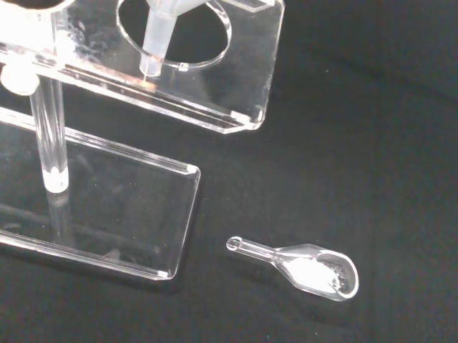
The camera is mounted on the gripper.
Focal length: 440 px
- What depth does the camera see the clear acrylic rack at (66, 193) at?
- 320 mm
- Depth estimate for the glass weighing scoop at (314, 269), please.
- 342 mm
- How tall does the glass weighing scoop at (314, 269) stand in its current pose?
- 25 mm
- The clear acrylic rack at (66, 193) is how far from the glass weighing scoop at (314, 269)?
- 196 mm
